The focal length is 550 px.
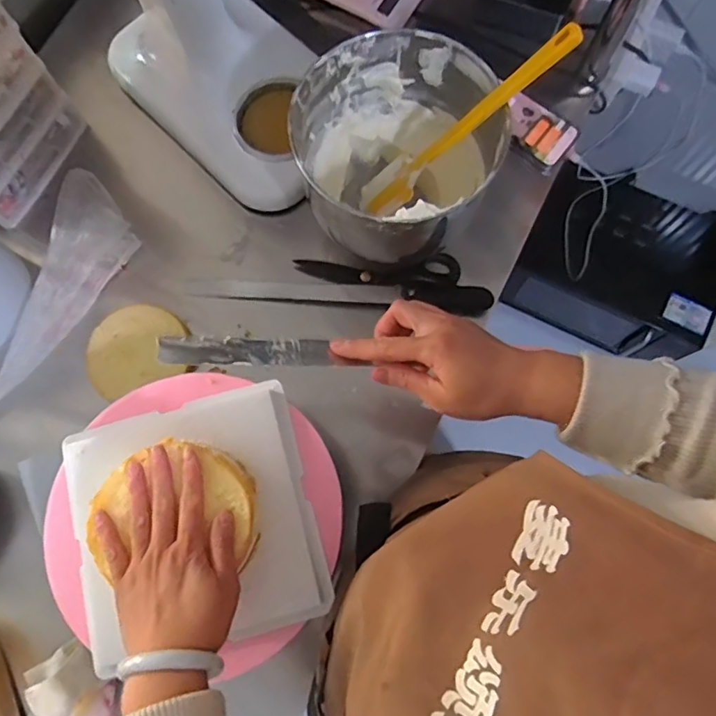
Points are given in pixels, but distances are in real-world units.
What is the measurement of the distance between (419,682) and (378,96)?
2.013 ft

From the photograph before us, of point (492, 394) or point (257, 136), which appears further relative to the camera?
point (257, 136)

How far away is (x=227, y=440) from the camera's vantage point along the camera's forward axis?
544mm

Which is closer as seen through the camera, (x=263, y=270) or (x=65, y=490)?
(x=65, y=490)

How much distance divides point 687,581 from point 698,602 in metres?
0.010

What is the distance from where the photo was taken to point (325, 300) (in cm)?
71.2

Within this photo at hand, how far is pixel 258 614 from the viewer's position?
1.708 ft

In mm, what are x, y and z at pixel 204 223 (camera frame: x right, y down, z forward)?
(-392, -345, 1389)

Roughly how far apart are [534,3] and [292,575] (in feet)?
2.668

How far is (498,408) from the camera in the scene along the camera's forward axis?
426 mm

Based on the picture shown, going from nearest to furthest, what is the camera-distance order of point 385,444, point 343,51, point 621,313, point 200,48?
1. point 343,51
2. point 200,48
3. point 385,444
4. point 621,313

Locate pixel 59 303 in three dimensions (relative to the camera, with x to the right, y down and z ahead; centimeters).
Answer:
(-38.3, -7.1, 69.5)

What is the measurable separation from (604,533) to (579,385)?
0.151 meters

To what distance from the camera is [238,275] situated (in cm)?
72.8

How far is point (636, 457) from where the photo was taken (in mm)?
418

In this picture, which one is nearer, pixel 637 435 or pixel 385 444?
pixel 637 435

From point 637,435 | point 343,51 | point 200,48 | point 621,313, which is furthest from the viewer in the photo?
point 621,313

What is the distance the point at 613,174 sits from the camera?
1.266m

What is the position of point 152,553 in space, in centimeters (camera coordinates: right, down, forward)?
(-17.0, 16.1, 45.1)

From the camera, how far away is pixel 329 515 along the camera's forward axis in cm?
54.6

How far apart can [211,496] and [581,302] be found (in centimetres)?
102.4

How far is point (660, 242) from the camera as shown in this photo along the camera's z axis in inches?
53.70

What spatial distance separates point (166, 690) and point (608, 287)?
114.1 cm
